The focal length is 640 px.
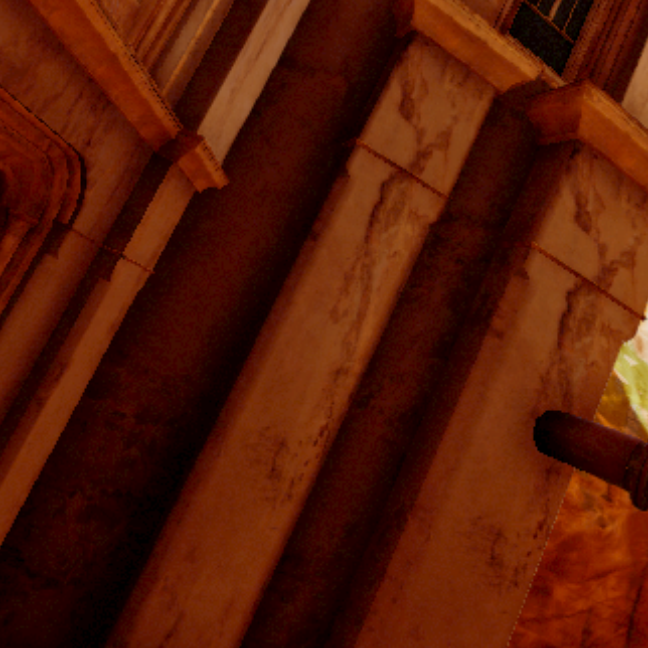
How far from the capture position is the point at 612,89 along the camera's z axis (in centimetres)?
759

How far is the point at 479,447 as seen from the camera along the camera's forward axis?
22.6 feet

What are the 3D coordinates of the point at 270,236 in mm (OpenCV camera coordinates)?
(-514, -905, 6465)

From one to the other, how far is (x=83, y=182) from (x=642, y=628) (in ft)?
46.4

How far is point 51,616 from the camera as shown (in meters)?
6.17

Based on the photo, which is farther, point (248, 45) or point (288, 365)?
point (288, 365)

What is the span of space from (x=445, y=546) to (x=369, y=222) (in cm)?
345

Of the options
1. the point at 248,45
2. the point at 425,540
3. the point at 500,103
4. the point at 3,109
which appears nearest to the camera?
the point at 3,109

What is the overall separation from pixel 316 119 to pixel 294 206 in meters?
0.93

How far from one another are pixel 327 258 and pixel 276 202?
2.55 feet

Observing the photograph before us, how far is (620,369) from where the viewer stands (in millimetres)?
14815

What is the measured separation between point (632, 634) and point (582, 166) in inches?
423

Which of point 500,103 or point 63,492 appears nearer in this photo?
point 63,492

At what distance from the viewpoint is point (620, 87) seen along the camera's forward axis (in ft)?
24.7

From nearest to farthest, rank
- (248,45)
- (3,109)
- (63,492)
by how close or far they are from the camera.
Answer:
(3,109)
(248,45)
(63,492)

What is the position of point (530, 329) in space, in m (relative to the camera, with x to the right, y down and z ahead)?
(2.29, 0.03, 6.96)

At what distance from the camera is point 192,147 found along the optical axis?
4.32 metres

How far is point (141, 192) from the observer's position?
4.44 meters

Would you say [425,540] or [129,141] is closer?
[129,141]

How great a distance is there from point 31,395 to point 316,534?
3.63 metres

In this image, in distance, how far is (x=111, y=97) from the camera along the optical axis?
140 inches

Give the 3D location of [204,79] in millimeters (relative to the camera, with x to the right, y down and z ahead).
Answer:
(-820, -1713, 4415)

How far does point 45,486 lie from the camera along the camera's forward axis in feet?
19.7
